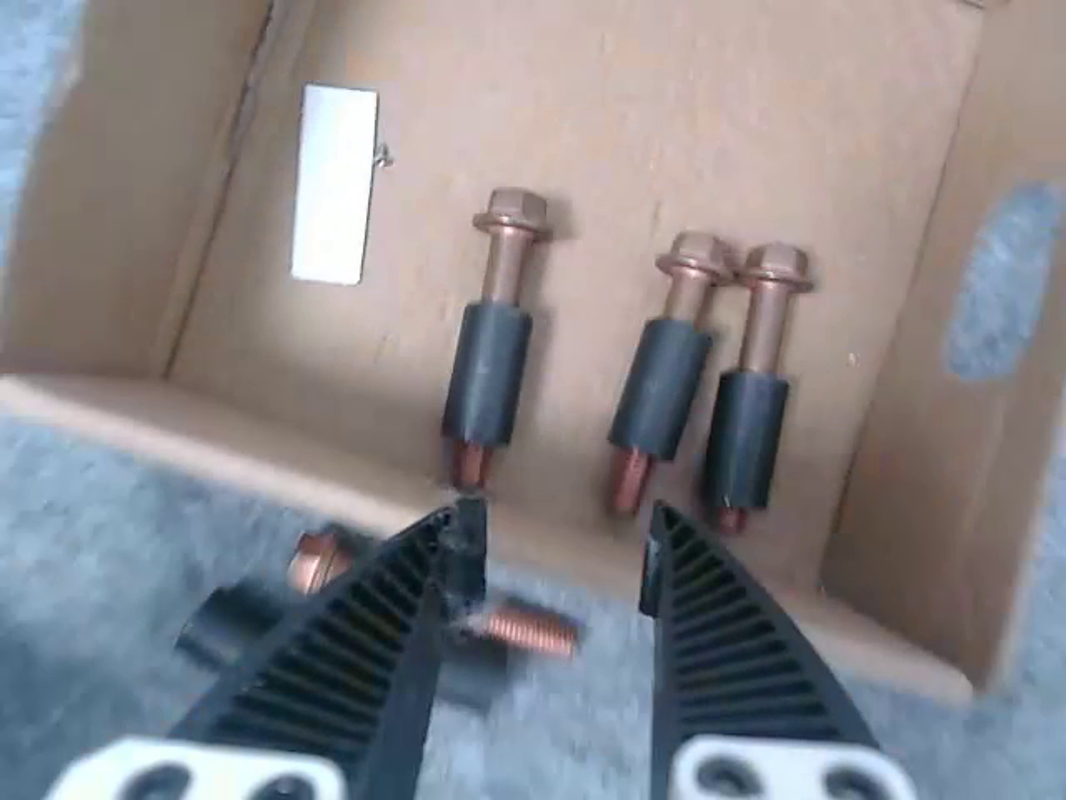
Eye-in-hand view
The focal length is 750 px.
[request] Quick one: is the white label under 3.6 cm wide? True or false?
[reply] True
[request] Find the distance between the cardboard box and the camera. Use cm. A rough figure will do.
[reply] 13 cm
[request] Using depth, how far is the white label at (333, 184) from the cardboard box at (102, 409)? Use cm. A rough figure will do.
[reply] 9 cm
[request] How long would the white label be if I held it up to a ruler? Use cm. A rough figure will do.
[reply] 5 cm
